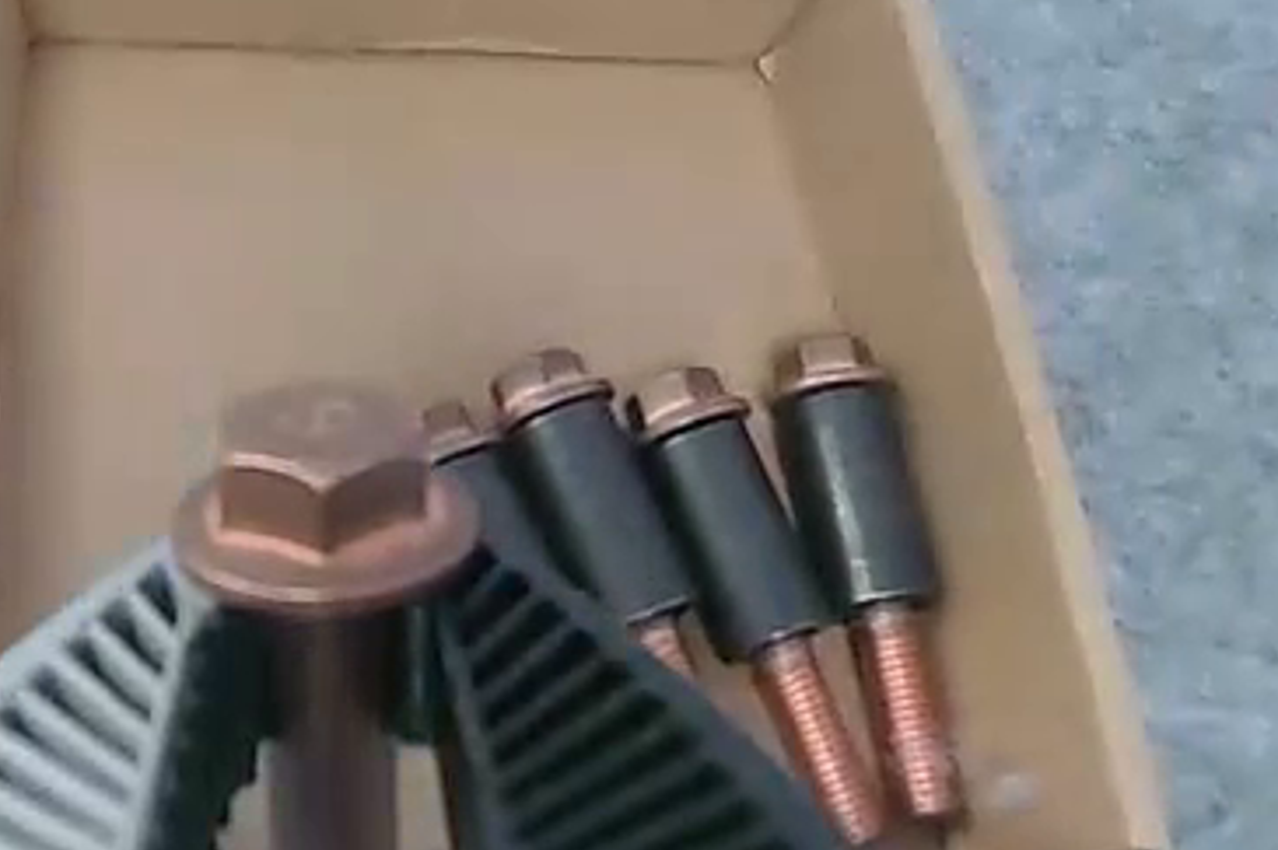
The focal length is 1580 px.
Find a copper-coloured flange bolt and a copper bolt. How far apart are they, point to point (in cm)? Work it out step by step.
Copper-coloured flange bolt: at (323, 522), depth ≈ 10.5 cm
Copper bolt: at (891, 631), depth ≈ 22.8 cm
Gap across the image ≈ 7.6 cm
Depth gap = 22.8 - 10.5 = 12.3 cm
Distance = sqrt(gap across the image^2 + depth gap^2) = sqrt(7.6^2 + 12.3^2) = 14.5 cm
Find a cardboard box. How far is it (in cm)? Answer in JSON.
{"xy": [260, 124], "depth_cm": 25.9}
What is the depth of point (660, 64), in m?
0.28
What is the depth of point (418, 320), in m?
0.25
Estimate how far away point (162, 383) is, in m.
0.23
